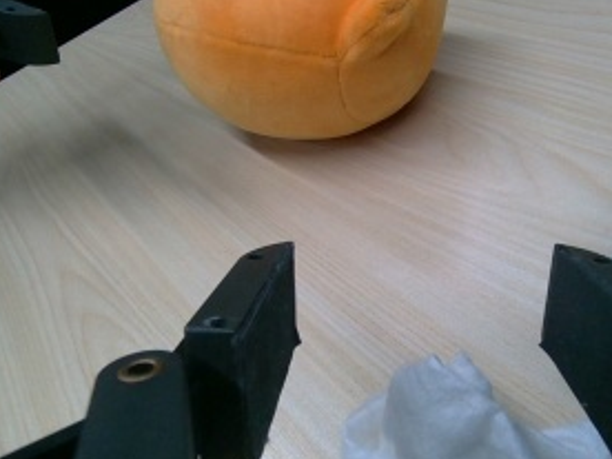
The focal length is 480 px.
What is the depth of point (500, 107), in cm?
23.8
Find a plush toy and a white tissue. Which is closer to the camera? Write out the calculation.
Plush toy: at (300, 52), depth ≈ 19.6 cm
White tissue: at (437, 451), depth ≈ 10.5 cm
Comparison: 10.5 < 19.6
Closer to the camera: white tissue
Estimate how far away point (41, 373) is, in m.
0.206
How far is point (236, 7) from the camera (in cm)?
19.3
